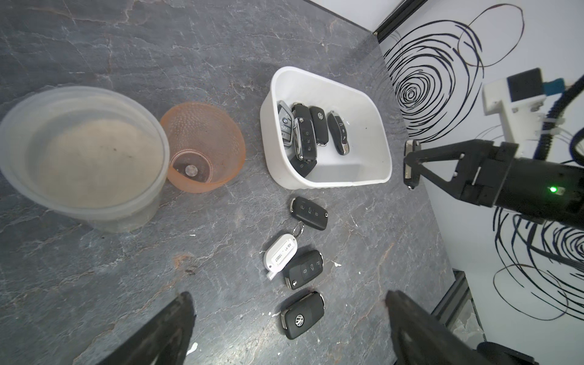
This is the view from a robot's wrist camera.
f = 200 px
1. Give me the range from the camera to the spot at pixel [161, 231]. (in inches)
8.4 inches
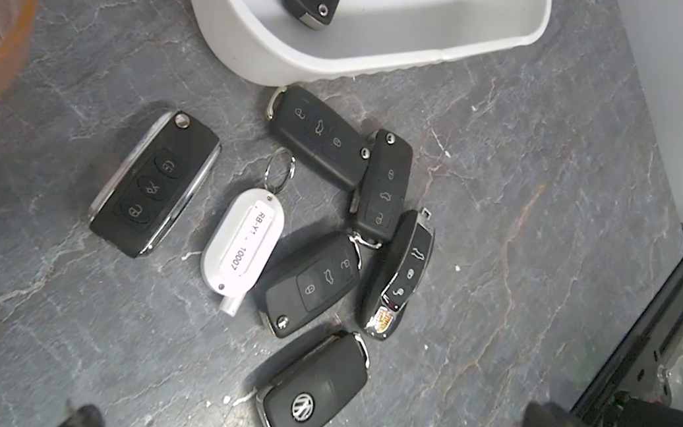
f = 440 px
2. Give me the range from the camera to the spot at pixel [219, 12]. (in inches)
7.2 inches
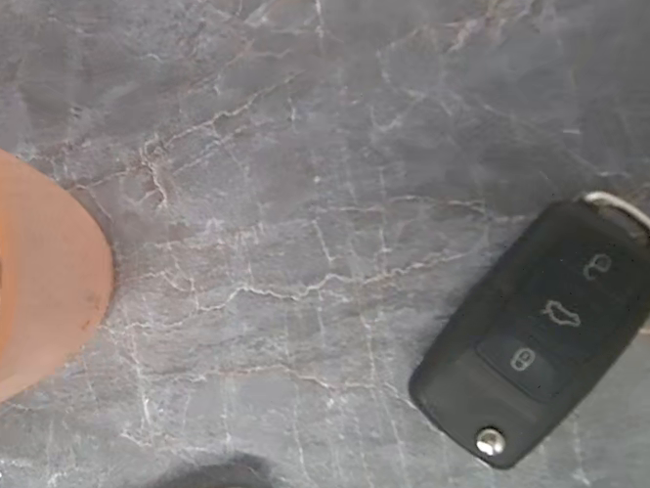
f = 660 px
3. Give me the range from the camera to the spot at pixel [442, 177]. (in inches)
7.9 inches
